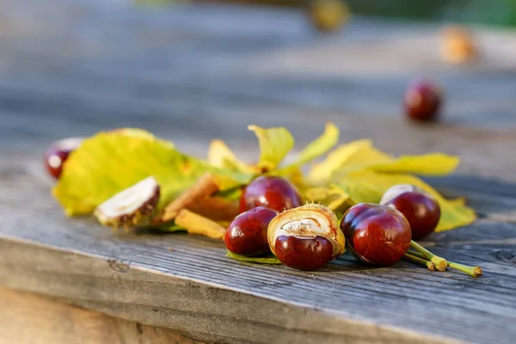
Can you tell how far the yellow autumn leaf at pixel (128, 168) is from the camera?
approximately 70.3 cm
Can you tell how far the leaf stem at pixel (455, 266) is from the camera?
approximately 57.8 cm
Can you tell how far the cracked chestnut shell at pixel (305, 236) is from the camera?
approximately 57.6 cm
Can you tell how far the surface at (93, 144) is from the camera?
approximately 70.3 cm
